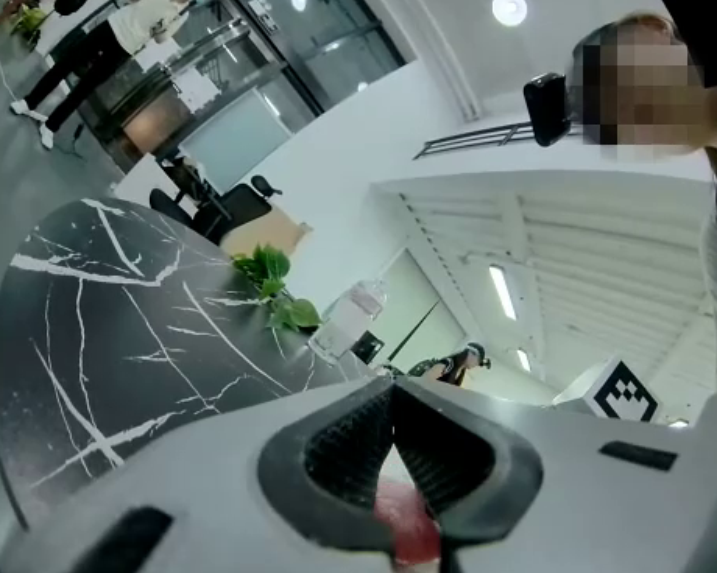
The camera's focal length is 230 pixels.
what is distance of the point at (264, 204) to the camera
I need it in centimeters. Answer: 183.6 cm
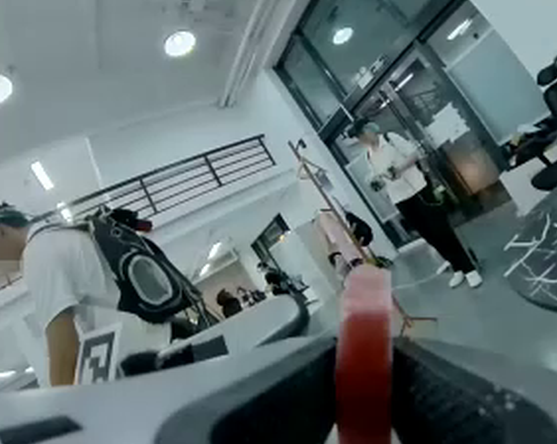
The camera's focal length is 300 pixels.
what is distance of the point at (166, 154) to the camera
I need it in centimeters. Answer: 534.2 cm
